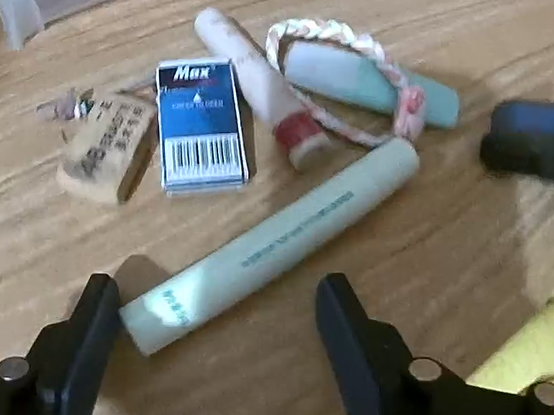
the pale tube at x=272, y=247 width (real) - 15 mm.
